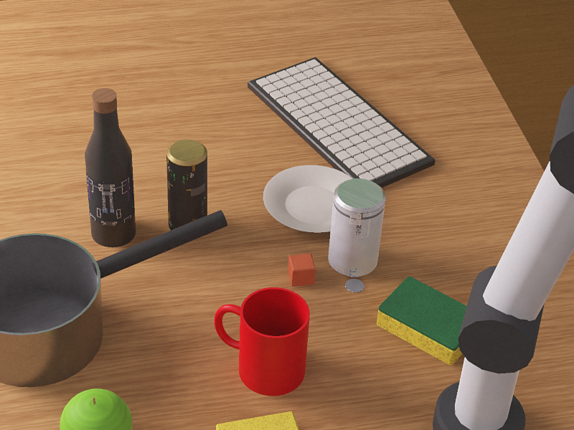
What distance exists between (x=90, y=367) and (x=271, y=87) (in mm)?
600

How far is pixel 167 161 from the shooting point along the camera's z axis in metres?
1.627

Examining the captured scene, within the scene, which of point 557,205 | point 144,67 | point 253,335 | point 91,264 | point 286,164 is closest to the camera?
point 557,205

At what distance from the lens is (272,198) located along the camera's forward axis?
5.729 feet

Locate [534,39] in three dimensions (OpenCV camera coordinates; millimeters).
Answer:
(640, -453, 3241)

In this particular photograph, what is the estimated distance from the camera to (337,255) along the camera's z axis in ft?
5.375

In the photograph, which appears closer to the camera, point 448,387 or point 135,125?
point 448,387

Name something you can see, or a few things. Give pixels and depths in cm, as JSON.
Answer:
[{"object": "bottle", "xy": [109, 175], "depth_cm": 159.5}, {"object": "coin", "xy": [354, 285], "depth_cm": 164.3}]

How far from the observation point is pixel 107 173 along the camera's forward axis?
1.592m

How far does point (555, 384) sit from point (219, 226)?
456 mm

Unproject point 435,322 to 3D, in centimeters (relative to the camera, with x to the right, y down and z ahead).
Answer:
(18.4, 13.3, 155.7)

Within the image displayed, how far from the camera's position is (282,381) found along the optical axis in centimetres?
148.7

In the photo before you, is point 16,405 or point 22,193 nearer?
point 16,405

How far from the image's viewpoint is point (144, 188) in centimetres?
177.1

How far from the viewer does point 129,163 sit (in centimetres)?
160.6

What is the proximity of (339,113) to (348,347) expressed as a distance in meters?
0.455

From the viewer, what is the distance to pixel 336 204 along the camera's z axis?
1.592 metres

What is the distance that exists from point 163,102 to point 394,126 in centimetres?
35.3
